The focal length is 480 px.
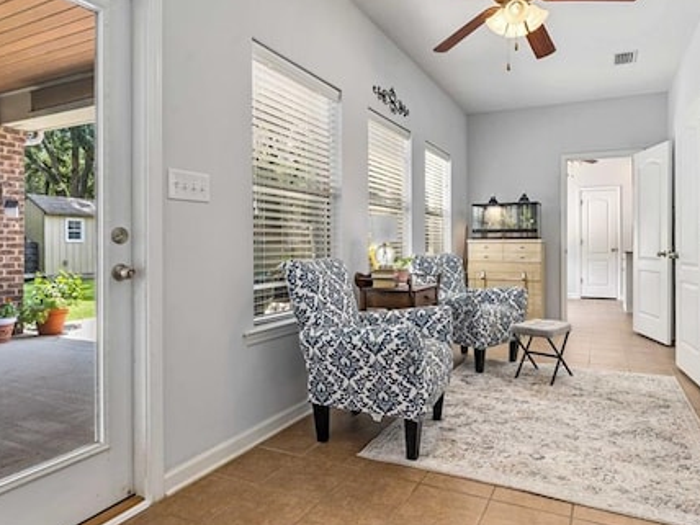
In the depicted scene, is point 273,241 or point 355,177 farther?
point 355,177

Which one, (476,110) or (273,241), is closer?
(273,241)

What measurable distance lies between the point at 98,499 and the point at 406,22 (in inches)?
146

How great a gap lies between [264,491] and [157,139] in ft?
5.01

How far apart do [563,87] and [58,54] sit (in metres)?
5.11

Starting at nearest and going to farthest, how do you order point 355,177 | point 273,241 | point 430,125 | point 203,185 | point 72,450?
point 72,450 → point 203,185 → point 273,241 → point 355,177 → point 430,125

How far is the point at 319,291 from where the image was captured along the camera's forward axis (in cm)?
254

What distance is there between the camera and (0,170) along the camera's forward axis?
1697 millimetres

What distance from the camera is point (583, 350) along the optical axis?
4.46m

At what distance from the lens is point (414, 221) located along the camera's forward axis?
15.8 feet

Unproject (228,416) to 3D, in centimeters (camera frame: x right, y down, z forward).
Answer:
(-59, 75, 240)

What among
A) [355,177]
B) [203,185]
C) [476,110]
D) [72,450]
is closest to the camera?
[72,450]

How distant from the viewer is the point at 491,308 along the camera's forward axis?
12.1 ft

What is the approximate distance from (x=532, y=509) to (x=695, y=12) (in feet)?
12.8

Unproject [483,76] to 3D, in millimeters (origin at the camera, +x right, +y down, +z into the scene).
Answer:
(1443, -2005, 5009)

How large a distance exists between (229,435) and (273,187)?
4.47ft

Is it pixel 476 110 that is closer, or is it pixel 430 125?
pixel 430 125

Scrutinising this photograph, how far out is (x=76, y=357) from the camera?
1.89 meters

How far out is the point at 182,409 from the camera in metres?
2.15

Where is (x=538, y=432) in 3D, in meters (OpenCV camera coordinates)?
(1.03, 0.92, 2.53)

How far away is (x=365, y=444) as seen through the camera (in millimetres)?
2495

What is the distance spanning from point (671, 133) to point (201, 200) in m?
5.39

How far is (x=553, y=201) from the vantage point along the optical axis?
600 cm
